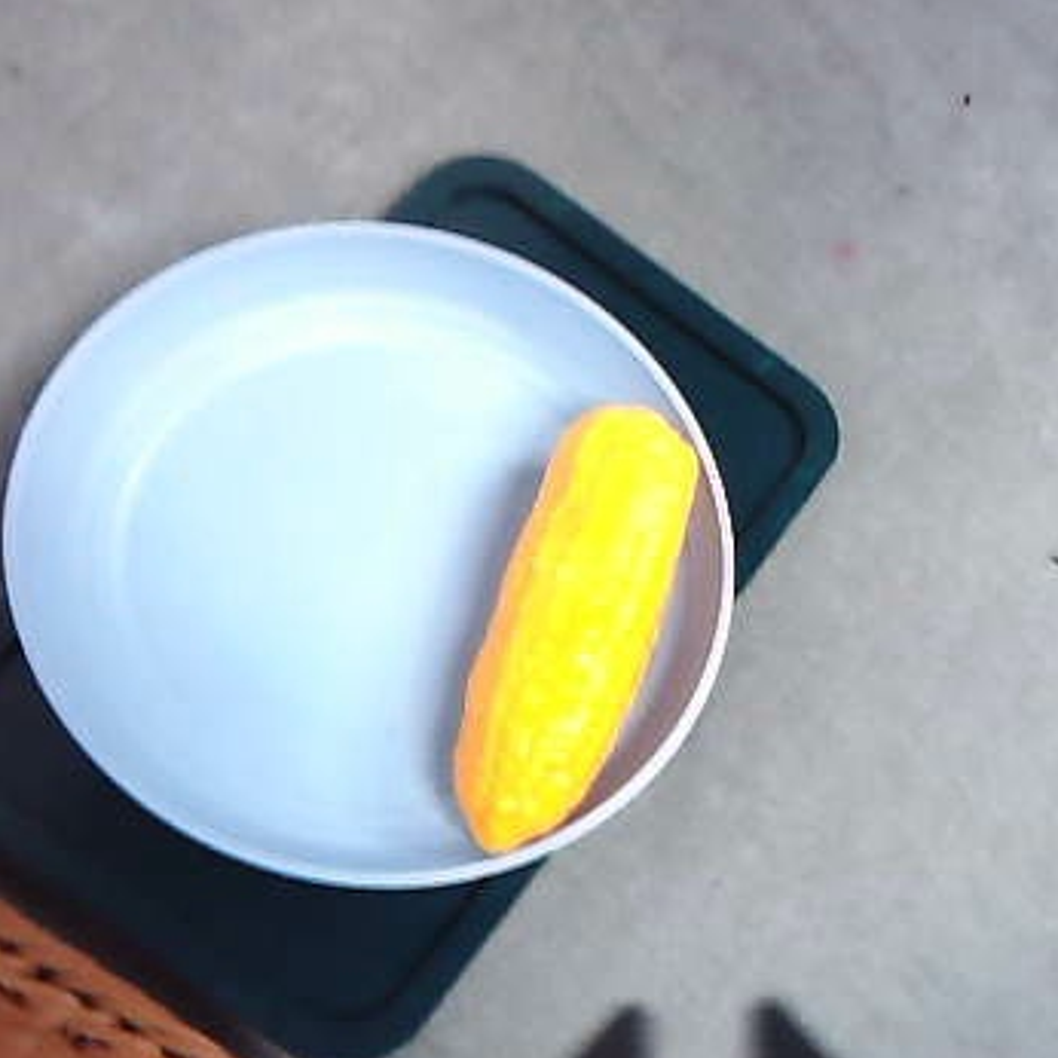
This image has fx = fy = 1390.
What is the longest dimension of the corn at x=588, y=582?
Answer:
Probably 5.5 inches.
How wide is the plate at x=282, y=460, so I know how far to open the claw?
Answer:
Looks like 8.0 inches.
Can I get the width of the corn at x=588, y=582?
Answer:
That'd be about 1.8 inches.
